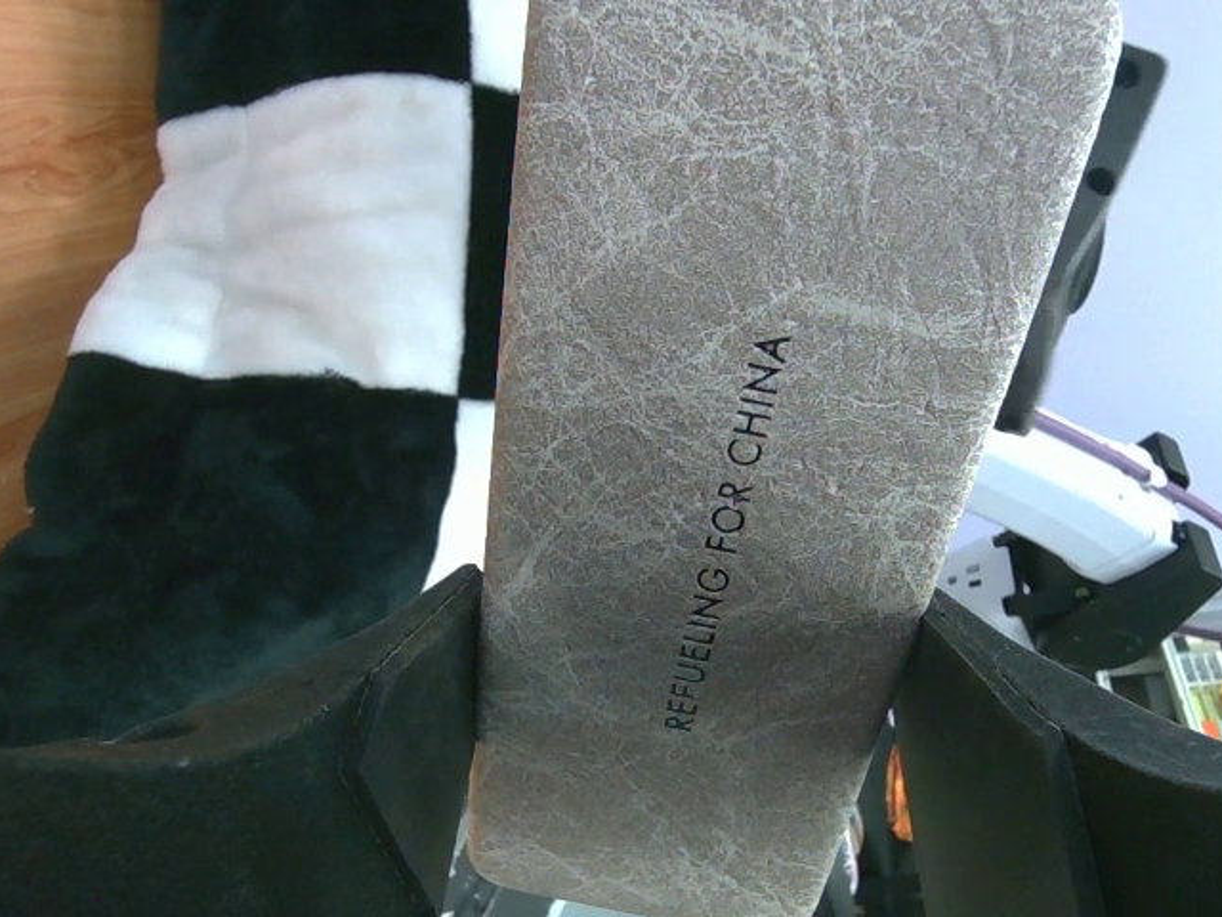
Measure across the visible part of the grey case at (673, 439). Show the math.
Physical span ≈ 6.7 cm
Edge pixels: (496, 425), (974, 465)
Apparent span = √((974 - 496)² + (465 - 425)²) = 480 px
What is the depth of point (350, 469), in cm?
32.6
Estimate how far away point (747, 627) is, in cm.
12.7
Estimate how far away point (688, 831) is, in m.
0.148
